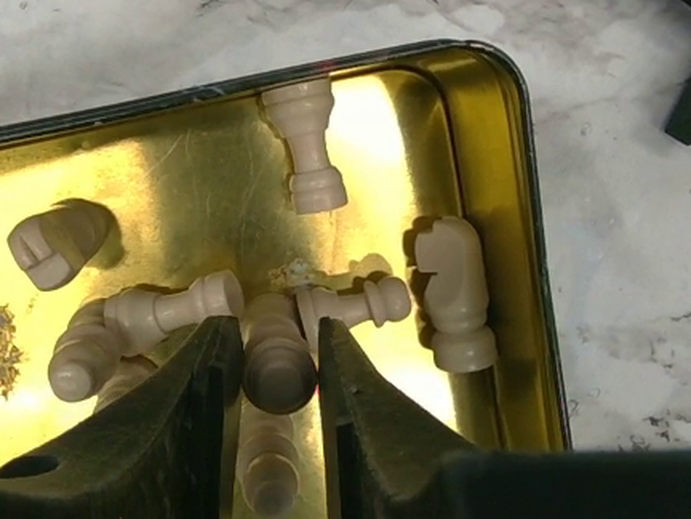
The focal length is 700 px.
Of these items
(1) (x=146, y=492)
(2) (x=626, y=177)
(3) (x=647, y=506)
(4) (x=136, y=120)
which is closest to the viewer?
(3) (x=647, y=506)

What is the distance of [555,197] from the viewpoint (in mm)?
197

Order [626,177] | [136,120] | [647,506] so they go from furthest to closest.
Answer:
[626,177]
[136,120]
[647,506]

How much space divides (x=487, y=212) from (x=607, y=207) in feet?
0.163

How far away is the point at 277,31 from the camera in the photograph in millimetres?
176

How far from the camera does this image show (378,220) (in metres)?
0.186

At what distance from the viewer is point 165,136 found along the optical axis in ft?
0.570

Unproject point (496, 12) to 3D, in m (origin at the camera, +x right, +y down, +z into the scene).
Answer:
(0.040, -0.066, 0.185)

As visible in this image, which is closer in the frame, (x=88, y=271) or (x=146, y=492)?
(x=146, y=492)

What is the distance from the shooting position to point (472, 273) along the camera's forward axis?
0.572ft

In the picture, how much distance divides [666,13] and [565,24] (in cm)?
2.9

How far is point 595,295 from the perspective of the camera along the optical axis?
204 millimetres

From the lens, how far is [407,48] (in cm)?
13.1

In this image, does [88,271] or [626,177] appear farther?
[626,177]

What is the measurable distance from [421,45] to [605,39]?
0.280 ft

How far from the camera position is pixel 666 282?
0.679 ft

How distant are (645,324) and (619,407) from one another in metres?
0.026

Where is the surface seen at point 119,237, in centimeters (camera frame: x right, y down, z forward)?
(-5.8, -0.6, 17.6)

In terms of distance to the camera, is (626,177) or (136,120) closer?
(136,120)

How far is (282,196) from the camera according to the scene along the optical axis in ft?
0.594

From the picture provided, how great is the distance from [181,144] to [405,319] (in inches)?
2.98

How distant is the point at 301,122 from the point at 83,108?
0.185 ft

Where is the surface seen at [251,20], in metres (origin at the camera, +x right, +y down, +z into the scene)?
(-0.024, -0.061, 0.175)
